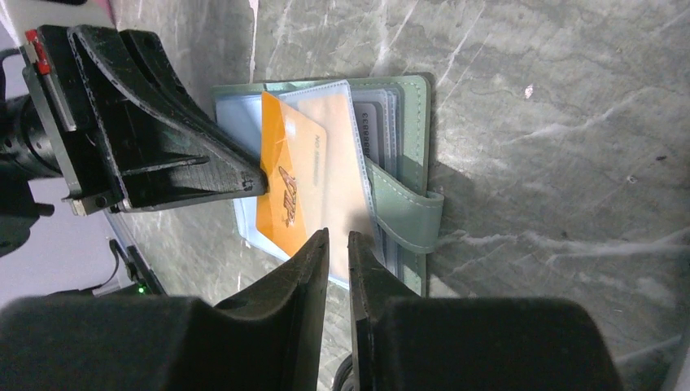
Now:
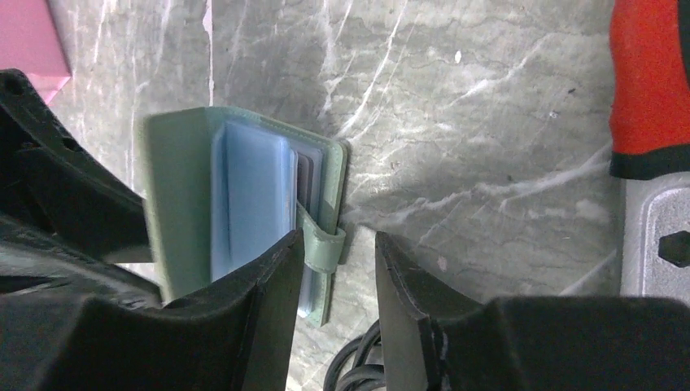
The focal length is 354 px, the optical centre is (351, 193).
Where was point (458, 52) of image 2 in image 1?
[530, 86]
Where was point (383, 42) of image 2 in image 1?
[444, 58]
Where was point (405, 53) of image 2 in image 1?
[467, 75]
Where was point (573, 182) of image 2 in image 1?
[639, 256]
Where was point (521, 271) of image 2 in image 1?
hidden
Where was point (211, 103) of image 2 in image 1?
[250, 84]
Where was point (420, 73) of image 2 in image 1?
[481, 101]
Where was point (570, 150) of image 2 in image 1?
[644, 222]
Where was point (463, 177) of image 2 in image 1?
[511, 221]
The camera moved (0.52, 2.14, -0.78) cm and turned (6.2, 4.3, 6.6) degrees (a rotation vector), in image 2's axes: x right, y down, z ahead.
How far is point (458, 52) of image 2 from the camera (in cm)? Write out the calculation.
Match in image 1: (530, 86)
Lens distortion: small
Without the rotation = (530, 86) rotated by (-6.2, -4.3, -6.6) degrees = (483, 112)
Disparity in y = 112 - 52 = 60 px
Pixels from centre = 112 - 193 = -81 px
Depth = (focal length × move down - pixels from centre × move ahead) / disparity = (354 × 2.14 - (-81) × (-0.78)) / 60 = (757.56 - 63.18) / 60 = 694.38 / 60 = 11.6 cm
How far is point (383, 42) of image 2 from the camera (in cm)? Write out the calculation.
Match in image 1: (444, 58)
Lens distortion: small
Without the rotation = (444, 58) rotated by (-6.2, -4.3, -6.6) degrees = (400, 94)
Disparity in y = 94 - 42 = 52 px
Pixels from centre = 94 - 193 = -99 px
Depth = (focal length × move down - pixels from centre × move ahead) / disparity = (354 × 2.14 - (-99) × (-0.78)) / 52 = (757.56 - 77.22) / 52 = 680.34 / 52 = 13.1 cm
